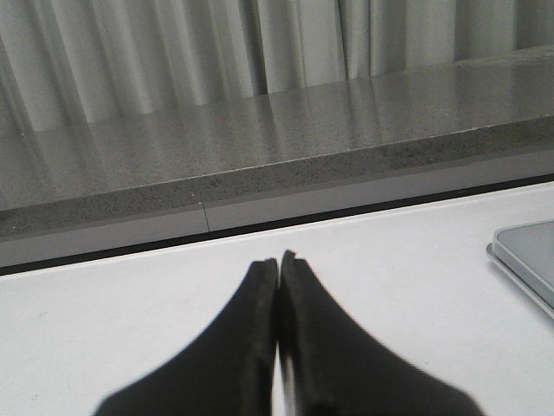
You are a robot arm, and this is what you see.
From the scale near column 529, row 261, how far is the surface at column 286, row 326? I need it in centimetres. Roughly is fine. Spell it out.
Answer: Thirty-six centimetres.
Who's farther from the camera here, the surface at column 331, row 201 or the scale near column 529, row 261?
Answer: The surface at column 331, row 201.
I'd like the distance from the camera to the surface at column 535, row 345. I need it in centimetres. Roughly is fine. Spell it out.
Answer: Thirty-four centimetres.
Order the surface at column 286, row 326 and the surface at column 184, row 303 by distance to the camera: which is closest?
Answer: The surface at column 286, row 326.
The surface at column 235, row 21 is it farther from camera than the surface at column 16, row 309? Yes or no?
Answer: Yes.
Give me the depth of the surface at column 180, row 302. I need it in centimetres. Roughly is fine. Spell it out.
Answer: Forty-seven centimetres.
Based on this photo, what's the distance between the surface at column 331, row 201 and the surface at column 180, row 302? I need it in centimetres. Roughly is fine. Spell it out.
Answer: Twenty-four centimetres.
Based on this photo, what's the distance between the surface at column 184, row 303 and the surface at column 16, row 309? I need it in centimetres. Roughly is fine. Spell it out.
Answer: Twenty-one centimetres.
